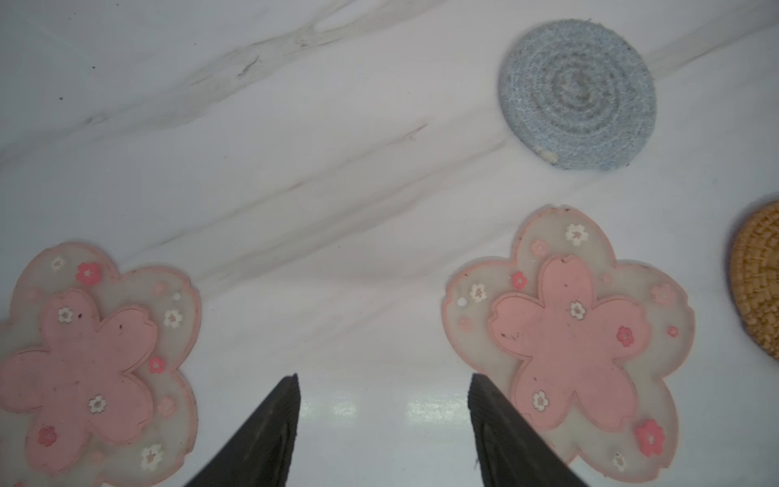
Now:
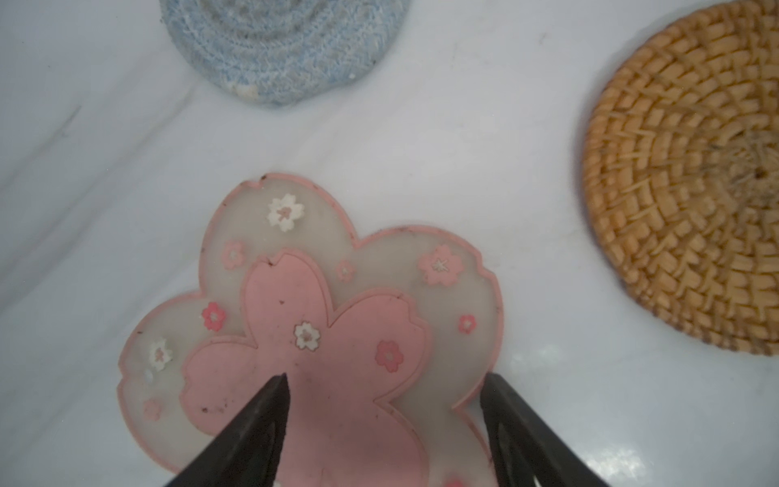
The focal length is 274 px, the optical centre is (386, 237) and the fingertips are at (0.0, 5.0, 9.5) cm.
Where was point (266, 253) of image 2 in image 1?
[560, 254]
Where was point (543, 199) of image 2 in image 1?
[707, 268]
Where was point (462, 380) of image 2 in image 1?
[665, 363]
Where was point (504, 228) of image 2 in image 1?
[688, 279]
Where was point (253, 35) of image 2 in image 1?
[560, 125]
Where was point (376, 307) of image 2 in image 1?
[623, 306]
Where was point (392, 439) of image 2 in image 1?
[619, 386]
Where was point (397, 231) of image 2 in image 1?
[641, 267]
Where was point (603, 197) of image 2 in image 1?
[742, 275]
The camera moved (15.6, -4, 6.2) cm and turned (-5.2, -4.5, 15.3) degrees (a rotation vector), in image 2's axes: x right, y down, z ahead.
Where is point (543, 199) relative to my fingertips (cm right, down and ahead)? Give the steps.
Same point in image 1: (707, 268)
Lens distortion: small
Corrected for the turn = (707, 268) rotated by (5.2, 4.5, -15.3) degrees = (759, 147)
Shift in x = 759 − 543 = 216 px
Pixels from centre = 759 − 386 = 373 px
Depth = (focal length × move right − pixels from centre × move ahead) / shift = (274 × 15.6 − 373 × 6.2) / 216 = (4274.4 − 2312.6) / 216 = 1961.8 / 216 = 9.1 cm
Right of the camera = (x − centre x) × depth / focal length = (543 − 386) × 9.1 / 274 = 5.2 cm
Down from the camera = (y − centre y) × depth / focal length = (199 − 237) × 9.1 / 274 = -1.3 cm
From the fingertips = (right, down, depth) − fingertips = (5.2, -1.3, 9.1) − (0.0, 5.0, 9.5) = (5.2, -6.3, -0.4) cm
Between the fingers? no
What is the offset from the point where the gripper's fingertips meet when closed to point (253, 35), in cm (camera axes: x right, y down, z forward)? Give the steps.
Same point in image 1: (560, 125)
Lens distortion: small
Corrected for the turn = (560, 125) rotated by (5.2, 4.5, -15.3) degrees = (558, 38)
Shift in x = 558 − 253 = 305 px
Pixels from centre = 558 − 386 = 172 px
Depth = (focal length × move right − pixels from centre × move ahead) / shift = (274 × 15.6 − 172 × 6.2) / 305 = (4274.4 − 1066.4) / 305 = 3208 / 305 = 10.5 cm
Right of the camera ≈ -5.1 cm
Down from the camera ≈ -7.3 cm
From the fingertips = (right, down, depth) − fingertips = (-5.1, -7.3, 10.5) − (0.0, 5.0, 9.5) = (-5.1, -12.3, 1.0) cm
Between the fingers? no
